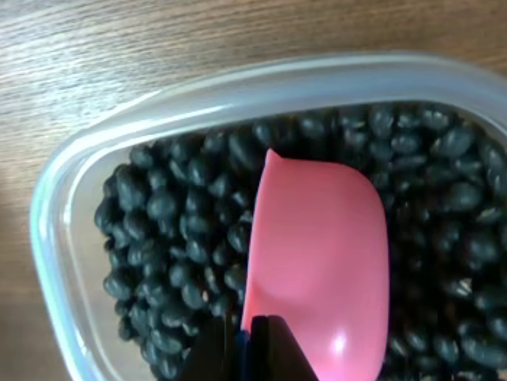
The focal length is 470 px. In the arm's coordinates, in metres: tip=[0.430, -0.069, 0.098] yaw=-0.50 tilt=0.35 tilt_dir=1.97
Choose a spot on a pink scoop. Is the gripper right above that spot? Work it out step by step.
Pink scoop: at (317, 283)
Where the gripper would land: (275, 283)
Gap right in the picture ≈ 0.010 m
Gap up in the picture ≈ 0.000 m
Picture right, in the arm's axes = (cos(yaw), sin(yaw)) = (cos(-0.50), sin(-0.50)) = (0.878, -0.479)
Picture up, in the arm's axes = (-sin(yaw), cos(yaw)) = (0.479, 0.878)
Move = gap right × picture right + gap up × picture up = 0.010 × (0.878, -0.479) + 0.000 × (0.479, 0.878) = (0.009, -0.005) m
New position = tip + move = (0.430, -0.069) + (0.009, -0.005) = (0.439, -0.074) m
Length of the move = √(0.009² + (-0.005)²) = 0.010 m
Lined up (within 0.02 m)? 0.010 < 0.02, so yes
